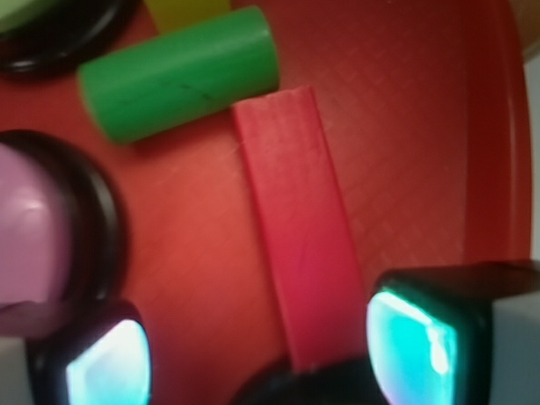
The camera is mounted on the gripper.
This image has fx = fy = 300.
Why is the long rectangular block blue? The long rectangular block isn't blue; it is red.
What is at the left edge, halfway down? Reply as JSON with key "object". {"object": "pink rounded object with a black rim"}
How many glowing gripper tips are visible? Two glowing gripper tips are visible.
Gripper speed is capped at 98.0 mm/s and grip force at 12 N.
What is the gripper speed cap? 98.0 mm/s
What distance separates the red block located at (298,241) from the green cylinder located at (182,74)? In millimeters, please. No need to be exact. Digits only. 66
